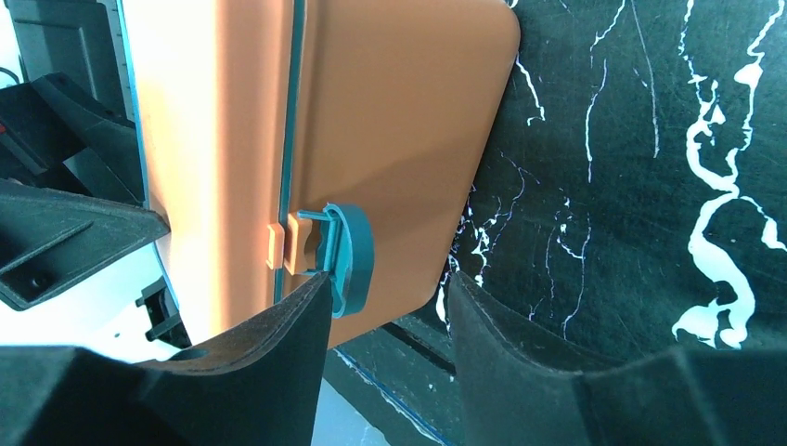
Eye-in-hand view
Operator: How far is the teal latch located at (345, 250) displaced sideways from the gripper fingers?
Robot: 1.7 centimetres left, more or less.
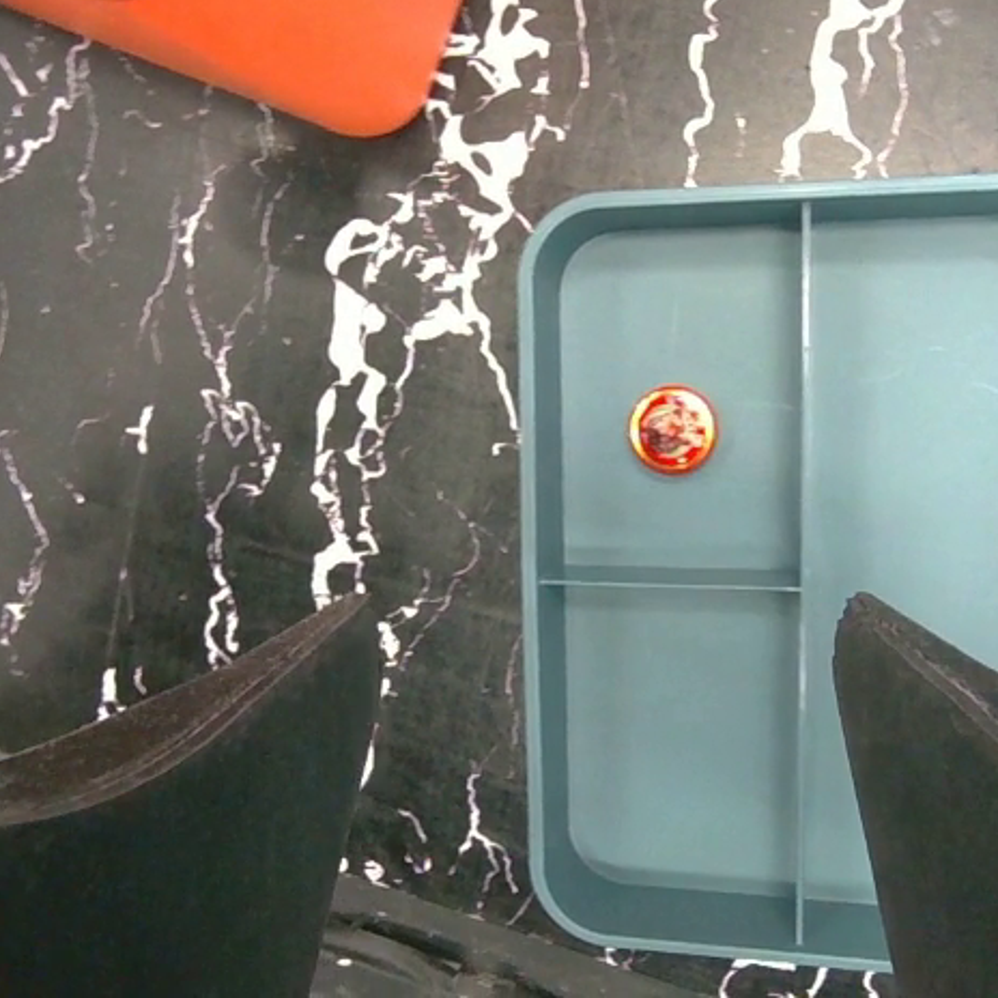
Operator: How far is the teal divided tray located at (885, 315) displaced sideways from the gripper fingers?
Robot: 8.0 centimetres right, more or less.
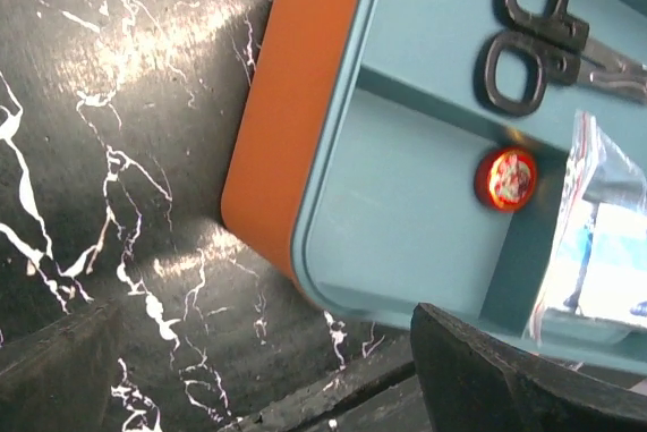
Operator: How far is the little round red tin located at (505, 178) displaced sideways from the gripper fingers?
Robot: 9.6 centimetres right, more or less.
